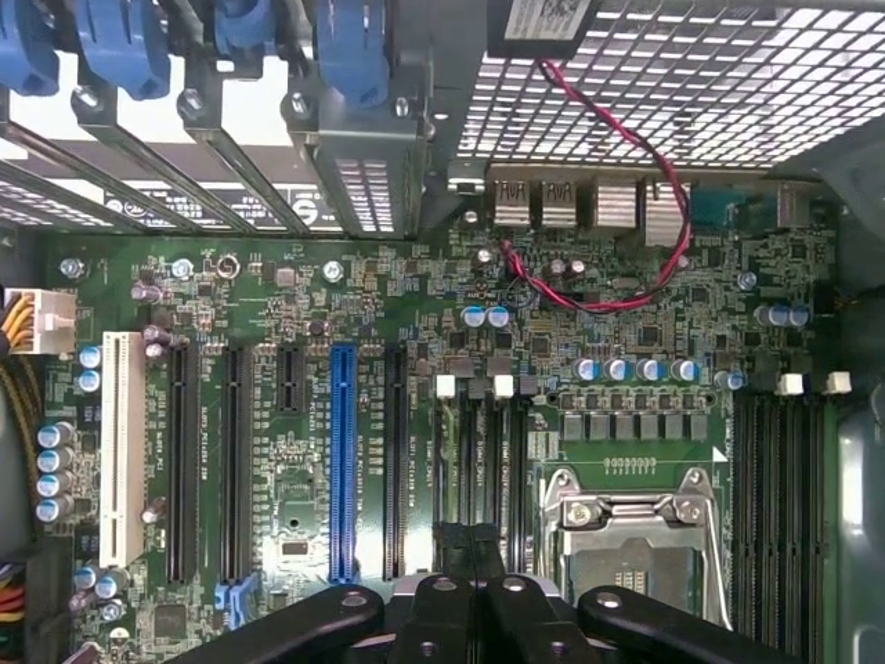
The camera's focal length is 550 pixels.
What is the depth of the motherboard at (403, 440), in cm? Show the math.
True size ≈ 26.7 cm
Opposite edges: (71, 450), (733, 431)
Size in the image = √((733 − 71)² + (450 − 431)²) = 662 px
Distance from the camera = focal length × true size / size in the image = 550 × 26.7 / 662 = 22.2 cm
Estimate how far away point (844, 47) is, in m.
0.112
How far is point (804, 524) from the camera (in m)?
0.227
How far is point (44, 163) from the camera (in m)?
0.133
